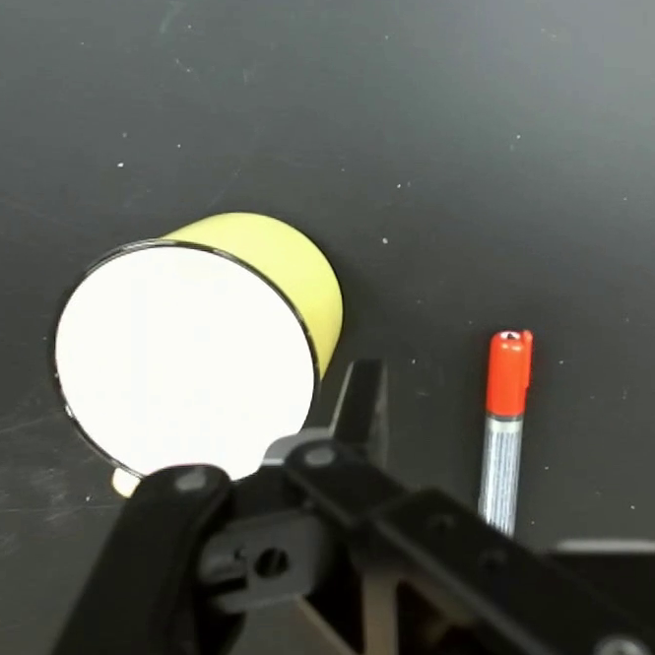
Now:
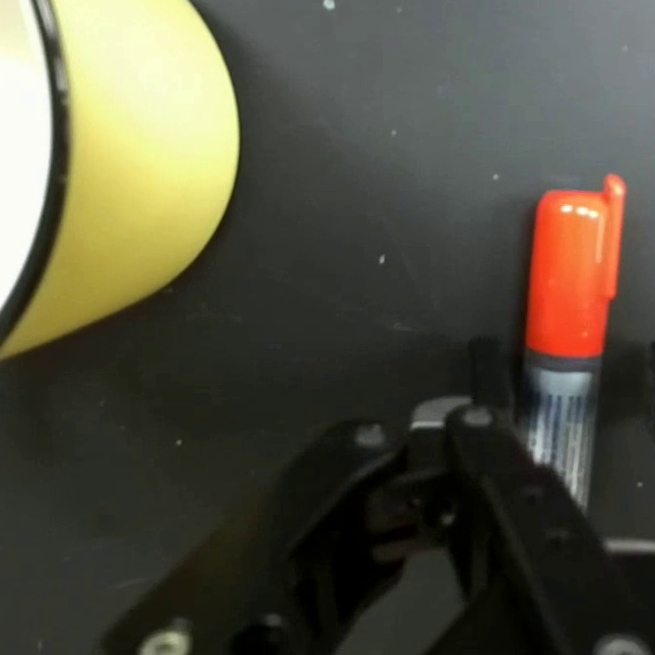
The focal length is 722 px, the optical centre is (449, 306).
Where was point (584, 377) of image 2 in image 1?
[514, 423]
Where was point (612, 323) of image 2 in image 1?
[531, 390]
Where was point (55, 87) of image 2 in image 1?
[315, 370]
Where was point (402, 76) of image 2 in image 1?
[422, 274]
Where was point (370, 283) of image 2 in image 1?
[408, 372]
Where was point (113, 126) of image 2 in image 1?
[322, 363]
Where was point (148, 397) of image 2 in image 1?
hidden
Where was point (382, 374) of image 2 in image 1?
[414, 416]
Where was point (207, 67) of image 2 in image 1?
[332, 289]
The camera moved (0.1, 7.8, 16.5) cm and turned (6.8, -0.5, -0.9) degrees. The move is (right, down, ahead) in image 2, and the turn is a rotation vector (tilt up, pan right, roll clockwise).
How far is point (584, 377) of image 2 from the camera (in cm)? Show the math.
Same point in image 1: (514, 423)
Lens distortion: small
Without the rotation = (514, 423) rotated by (-6.8, 0.5, 0.9) degrees = (520, 514)
Parallax in y = 514 − 377 = 137 px
Pixels from centre = 514 − 306 = 208 px
Depth = (focal length × move down − pixels from centre × move ahead) / parallax = (722 × 7.8 − 208 × 16.5) / 137 = (5631.6 − 3432) / 137 = 2199.6 / 137 = 16.1 cm
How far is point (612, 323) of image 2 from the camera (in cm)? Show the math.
Same point in image 1: (531, 390)
Lens distortion: small
Without the rotation = (531, 390) rotated by (-6.8, 0.5, 0.9) degrees = (537, 480)
Parallax in y = 480 − 323 = 157 px
Pixels from centre = 480 − 306 = 174 px
Depth = (focal length × move down − pixels from centre × move ahead) / parallax = (722 × 7.8 − 174 × 16.5) / 157 = (5631.6 − 2871) / 157 = 2760.6 / 157 = 17.6 cm
